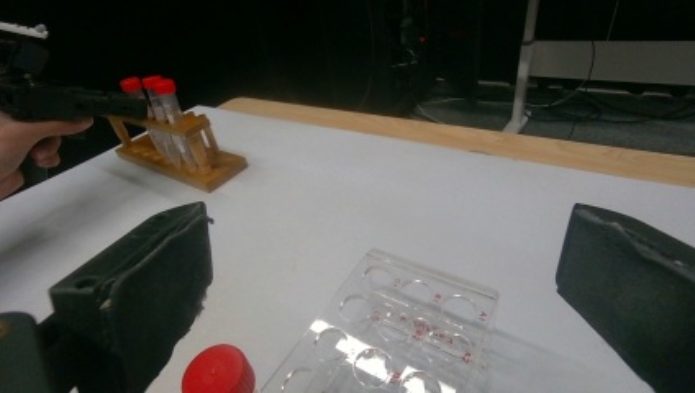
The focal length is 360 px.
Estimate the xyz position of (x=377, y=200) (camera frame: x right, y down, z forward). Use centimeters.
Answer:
(3.3, 0.5, 38.0)

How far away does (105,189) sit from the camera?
1.601ft

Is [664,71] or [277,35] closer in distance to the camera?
[664,71]

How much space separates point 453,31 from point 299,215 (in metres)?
1.740

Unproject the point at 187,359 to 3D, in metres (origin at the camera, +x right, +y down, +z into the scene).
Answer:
(-0.117, 0.120, 0.259)

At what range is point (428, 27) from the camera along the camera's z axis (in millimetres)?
1994

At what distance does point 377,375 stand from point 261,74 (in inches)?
69.23

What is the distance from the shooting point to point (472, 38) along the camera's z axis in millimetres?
1544

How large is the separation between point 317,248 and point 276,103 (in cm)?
45.8

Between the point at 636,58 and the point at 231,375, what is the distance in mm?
1716

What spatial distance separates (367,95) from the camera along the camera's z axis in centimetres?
165.5

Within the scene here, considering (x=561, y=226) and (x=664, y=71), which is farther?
(x=664, y=71)

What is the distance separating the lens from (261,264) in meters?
0.327

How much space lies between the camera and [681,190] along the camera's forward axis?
0.326 meters

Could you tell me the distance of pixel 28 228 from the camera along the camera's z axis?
43.4 centimetres

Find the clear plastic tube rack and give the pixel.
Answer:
(405, 323)

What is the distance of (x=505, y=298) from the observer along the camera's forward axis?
262mm
